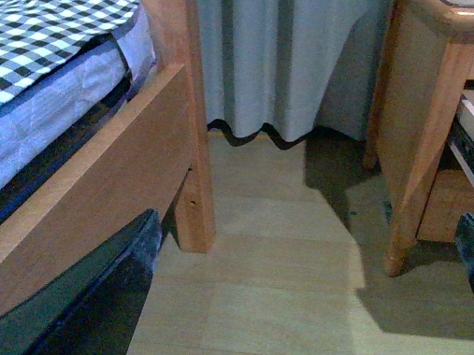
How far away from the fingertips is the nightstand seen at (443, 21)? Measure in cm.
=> 41.7
